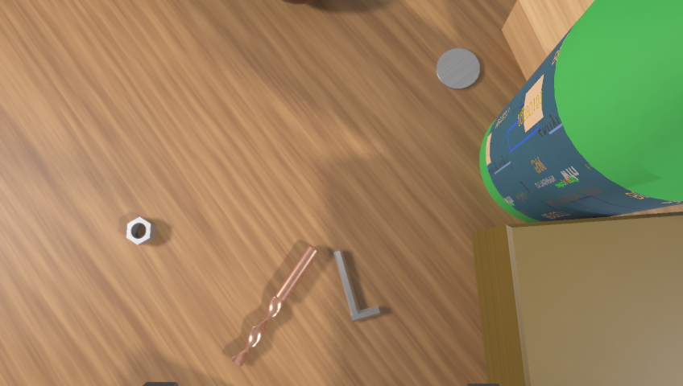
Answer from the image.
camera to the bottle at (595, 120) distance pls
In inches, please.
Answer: 4.6
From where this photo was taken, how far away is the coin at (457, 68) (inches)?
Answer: 9.6
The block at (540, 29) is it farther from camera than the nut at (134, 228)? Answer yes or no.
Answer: no
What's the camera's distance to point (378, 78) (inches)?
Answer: 9.8
